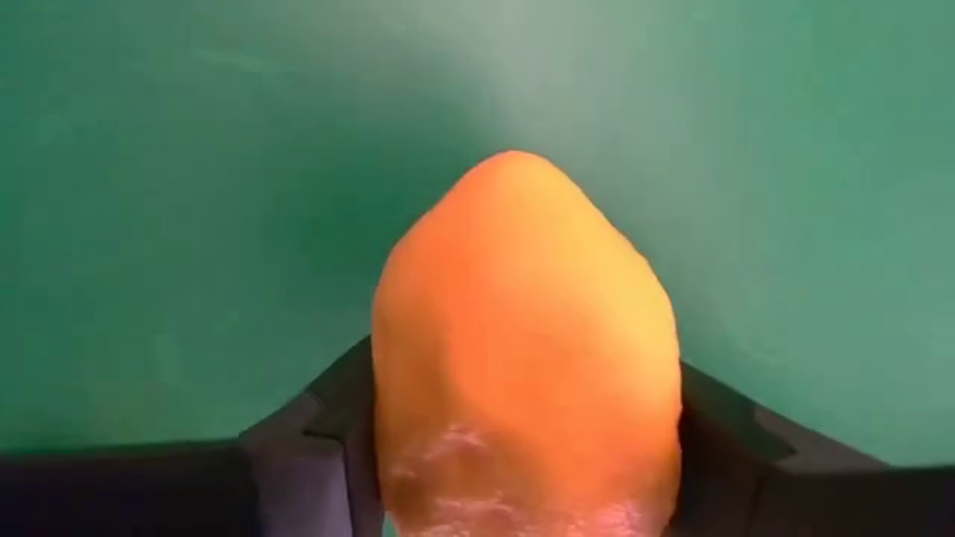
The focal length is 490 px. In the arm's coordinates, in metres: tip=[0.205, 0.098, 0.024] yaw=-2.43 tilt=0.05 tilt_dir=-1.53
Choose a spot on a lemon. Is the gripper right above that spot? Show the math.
Lemon: at (521, 403)
Going straight down, the gripper lands at: (526, 353)
Gap right in the image ≈ -0.007 m
Gap up in the image ≈ 0.012 m (as if seen from straight overhead; perspective puts the point's pixel below the landing spot)
Image right, in the arm's axes = (cos(yaw), sin(yaw)) = (cos(-2.43), sin(-2.43)) = (-0.757, -0.653)
Image up, in the arm's axes = (-sin(yaw), cos(yaw)) = (0.653, -0.757)
Move = gap right * image right + gap up * image up = -0.007 * (-0.757, -0.653) + 0.012 * (0.653, -0.757) = (0.013, -0.005) m
New position = tip + move = (0.205, 0.098) + (0.013, -0.005) = (0.218, 0.093) m
Length of the move = sqrt(0.013^2 + (-0.005)^2) = 0.014 m
Lined up (within 0.02 m)? 0.014 < 0.02, so yes
